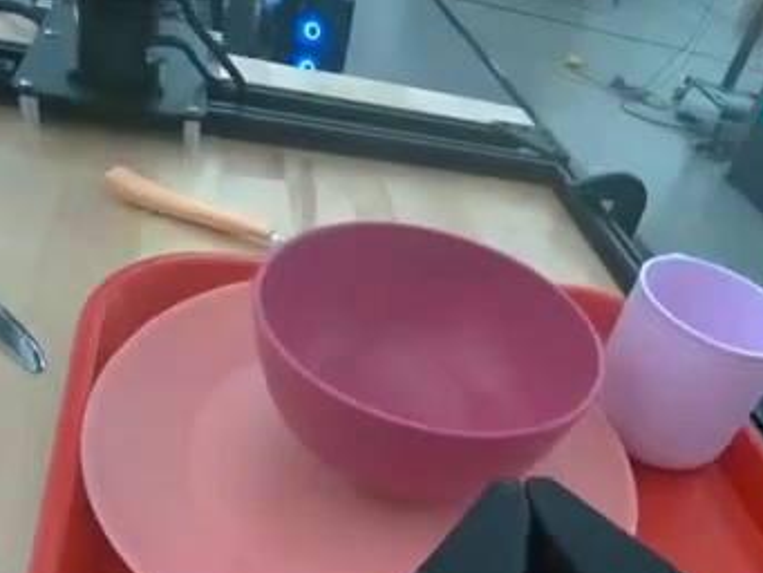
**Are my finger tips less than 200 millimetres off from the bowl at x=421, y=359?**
Nope

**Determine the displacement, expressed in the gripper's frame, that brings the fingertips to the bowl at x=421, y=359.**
Left by 33 millimetres / down by 60 millimetres / forward by 269 millimetres

